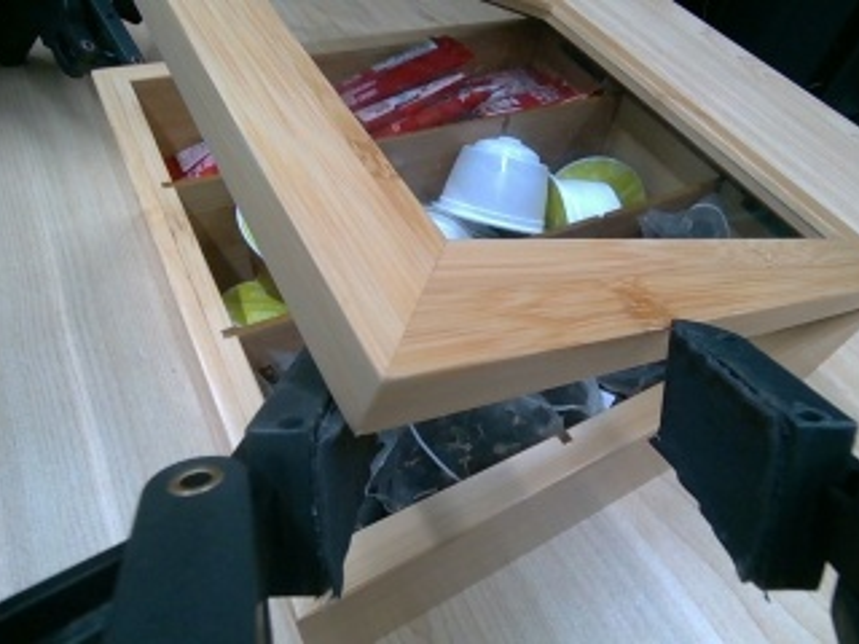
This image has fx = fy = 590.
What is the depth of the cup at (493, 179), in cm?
24.3
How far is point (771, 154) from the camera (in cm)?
41.5
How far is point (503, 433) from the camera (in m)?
0.166
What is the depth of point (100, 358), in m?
0.234
